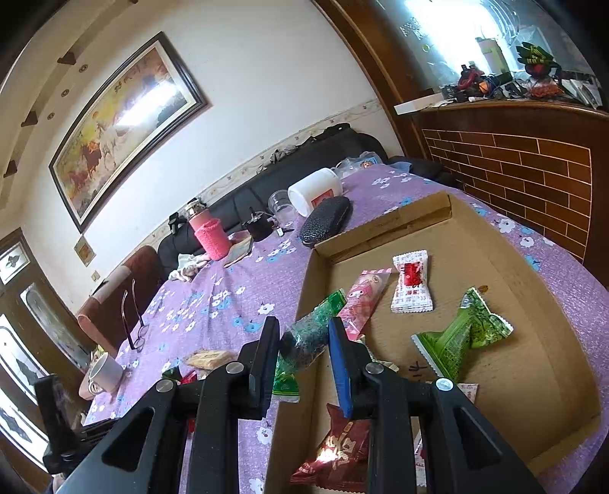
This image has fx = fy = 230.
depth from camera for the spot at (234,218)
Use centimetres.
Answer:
~155.4 cm
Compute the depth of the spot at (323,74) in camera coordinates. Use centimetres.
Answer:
~133.1 cm
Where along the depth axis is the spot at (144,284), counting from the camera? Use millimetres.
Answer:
~1505 mm
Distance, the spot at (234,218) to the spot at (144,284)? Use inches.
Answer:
~34.8 in
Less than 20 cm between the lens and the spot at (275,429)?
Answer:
Yes
